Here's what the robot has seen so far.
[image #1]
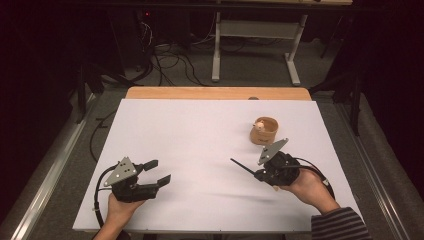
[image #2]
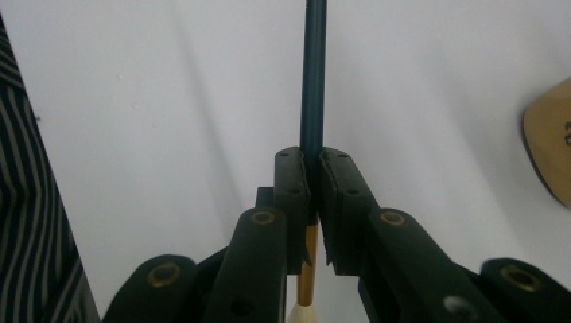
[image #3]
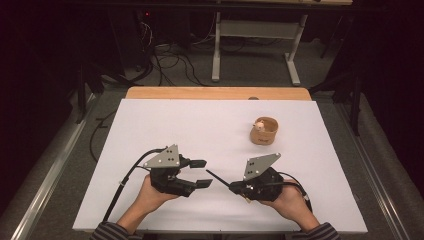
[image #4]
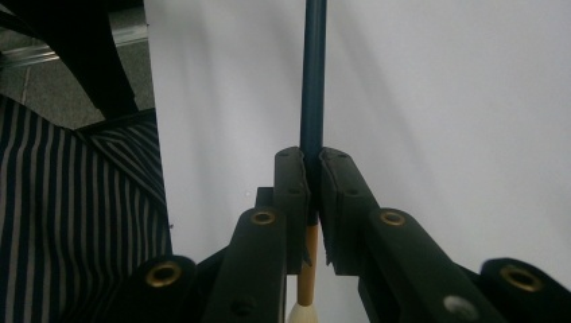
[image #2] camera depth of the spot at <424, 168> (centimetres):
18.1
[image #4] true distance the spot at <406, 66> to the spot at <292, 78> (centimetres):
9.5
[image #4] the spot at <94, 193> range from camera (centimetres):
26.5
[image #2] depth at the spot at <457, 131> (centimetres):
18.6
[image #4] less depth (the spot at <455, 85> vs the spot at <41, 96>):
spot at <455, 85>
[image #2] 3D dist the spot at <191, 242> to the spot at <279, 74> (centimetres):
11.5
